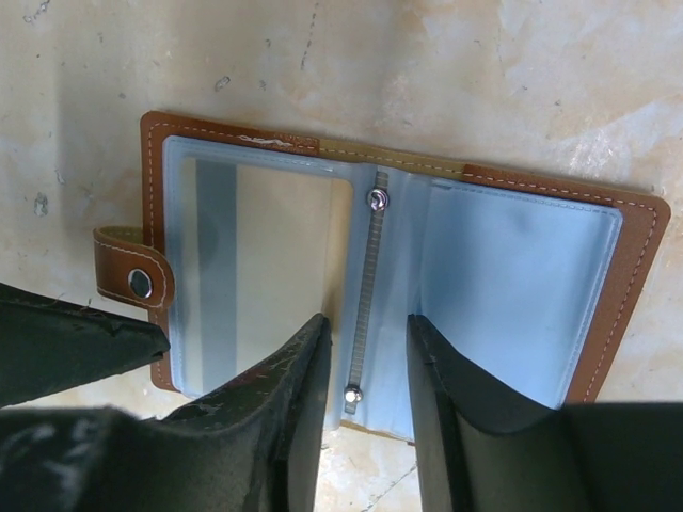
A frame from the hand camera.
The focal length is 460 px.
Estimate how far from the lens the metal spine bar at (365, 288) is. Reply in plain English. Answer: Estimated at 6.0 inches.
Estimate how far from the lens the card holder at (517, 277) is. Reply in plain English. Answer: Estimated at 5.5 inches.
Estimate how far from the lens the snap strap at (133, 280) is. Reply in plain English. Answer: Estimated at 6.1 inches.
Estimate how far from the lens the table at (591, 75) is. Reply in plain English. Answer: Estimated at 4.7 inches.
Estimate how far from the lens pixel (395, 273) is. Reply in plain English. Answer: Estimated at 5.9 inches.
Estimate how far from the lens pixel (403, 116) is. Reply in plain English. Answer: Estimated at 5.3 inches.
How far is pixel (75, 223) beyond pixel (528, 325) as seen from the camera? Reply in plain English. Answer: My estimate is 1.3 inches.
